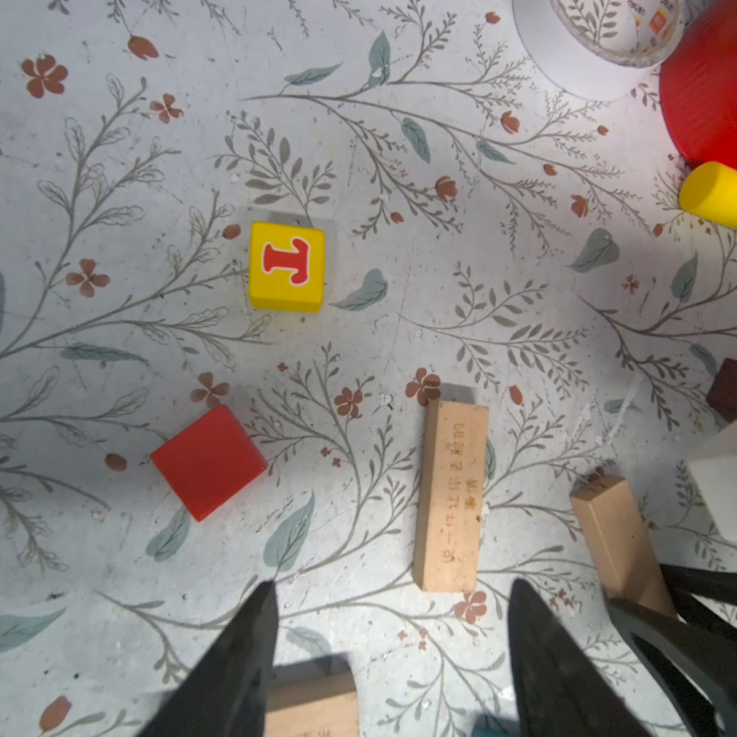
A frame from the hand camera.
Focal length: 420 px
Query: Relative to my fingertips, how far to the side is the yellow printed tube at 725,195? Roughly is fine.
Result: Right: 0.18 meters
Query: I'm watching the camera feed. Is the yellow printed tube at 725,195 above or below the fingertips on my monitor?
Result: Above
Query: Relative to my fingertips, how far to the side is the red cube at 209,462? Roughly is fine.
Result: Left: 0.07 meters
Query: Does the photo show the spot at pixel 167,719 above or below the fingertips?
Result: Below
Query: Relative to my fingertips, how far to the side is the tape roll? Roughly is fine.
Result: Right: 0.14 meters
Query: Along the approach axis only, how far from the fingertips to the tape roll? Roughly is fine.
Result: ~0.24 meters
